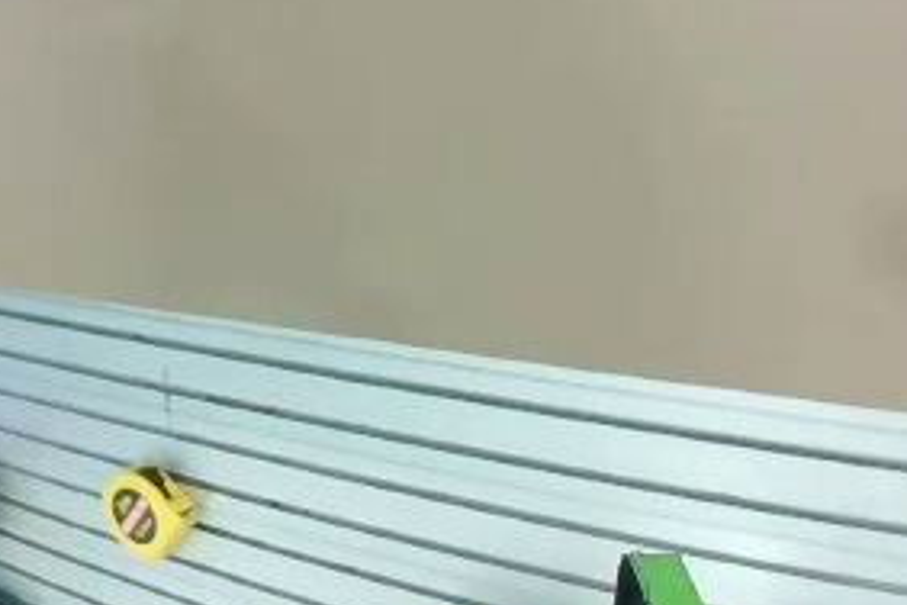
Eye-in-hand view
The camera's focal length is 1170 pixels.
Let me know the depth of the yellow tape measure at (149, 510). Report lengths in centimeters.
It's roughly 73 cm from the lens.
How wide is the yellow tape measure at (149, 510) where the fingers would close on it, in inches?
2 in, roughly.
